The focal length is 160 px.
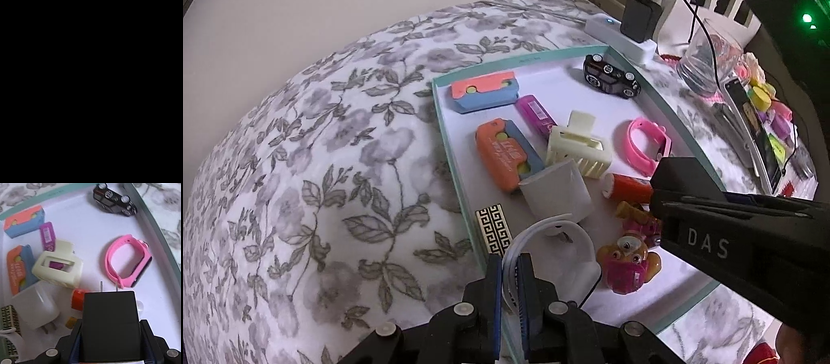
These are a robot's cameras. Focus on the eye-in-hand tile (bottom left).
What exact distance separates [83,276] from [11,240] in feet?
0.472

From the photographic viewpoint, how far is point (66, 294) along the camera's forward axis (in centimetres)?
18.7

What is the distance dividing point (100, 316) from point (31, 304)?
0.085m

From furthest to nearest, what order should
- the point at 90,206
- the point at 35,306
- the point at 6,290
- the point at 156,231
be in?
the point at 90,206 > the point at 6,290 > the point at 156,231 > the point at 35,306

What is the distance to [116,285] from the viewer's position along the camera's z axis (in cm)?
17.5

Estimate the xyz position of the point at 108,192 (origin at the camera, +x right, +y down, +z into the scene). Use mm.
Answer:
(22, -112, 196)

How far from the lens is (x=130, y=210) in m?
0.190

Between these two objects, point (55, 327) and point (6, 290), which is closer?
point (55, 327)

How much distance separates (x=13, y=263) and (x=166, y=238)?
209 mm

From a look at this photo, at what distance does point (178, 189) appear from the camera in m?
0.225

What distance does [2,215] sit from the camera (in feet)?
0.754

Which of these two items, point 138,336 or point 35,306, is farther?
point 35,306

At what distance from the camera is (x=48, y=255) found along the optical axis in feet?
0.585

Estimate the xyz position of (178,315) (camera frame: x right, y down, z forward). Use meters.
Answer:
(0.101, 0.049, 0.156)

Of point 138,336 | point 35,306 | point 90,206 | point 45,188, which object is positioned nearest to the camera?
point 138,336

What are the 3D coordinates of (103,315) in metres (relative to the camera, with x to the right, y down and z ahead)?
(0.008, 0.028, 0.102)

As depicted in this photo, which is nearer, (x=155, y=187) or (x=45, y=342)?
(x=45, y=342)

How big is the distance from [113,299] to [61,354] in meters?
0.052

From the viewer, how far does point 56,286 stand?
0.633 feet

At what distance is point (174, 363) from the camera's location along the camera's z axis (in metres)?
0.060

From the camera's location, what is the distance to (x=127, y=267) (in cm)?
18.6

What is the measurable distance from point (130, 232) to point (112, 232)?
2.5 centimetres

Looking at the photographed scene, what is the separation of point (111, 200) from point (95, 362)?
0.190 metres
